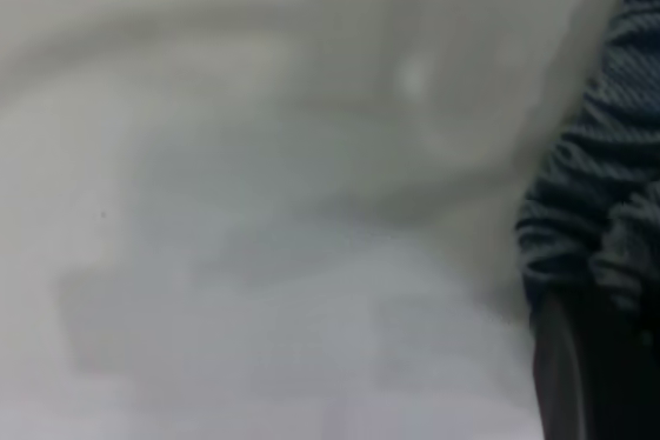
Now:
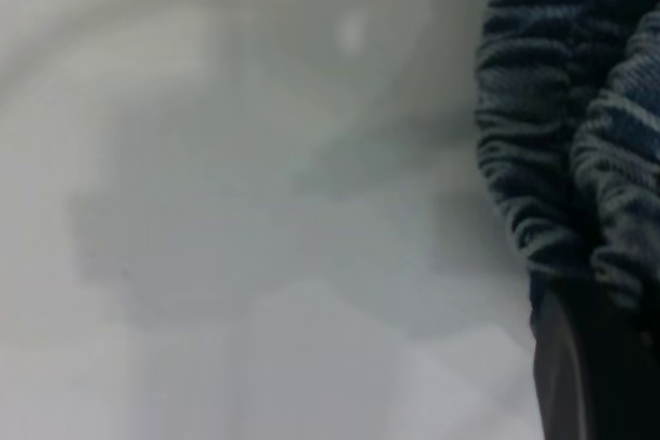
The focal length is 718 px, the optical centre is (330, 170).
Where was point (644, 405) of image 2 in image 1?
on the gripper
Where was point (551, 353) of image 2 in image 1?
on the gripper
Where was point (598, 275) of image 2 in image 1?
on the gripper
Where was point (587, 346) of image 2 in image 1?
on the gripper
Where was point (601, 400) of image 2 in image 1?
on the gripper
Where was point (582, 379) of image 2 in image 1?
on the gripper
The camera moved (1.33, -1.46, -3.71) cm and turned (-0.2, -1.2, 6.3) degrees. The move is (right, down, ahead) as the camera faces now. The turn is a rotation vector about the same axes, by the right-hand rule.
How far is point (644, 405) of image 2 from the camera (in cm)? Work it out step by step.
In image 1: it moves with the camera, so can't triangulate
Depth ~ 8.6 cm
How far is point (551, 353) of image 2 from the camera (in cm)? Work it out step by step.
In image 1: it moves with the camera, so can't triangulate
Depth ~ 10.9 cm
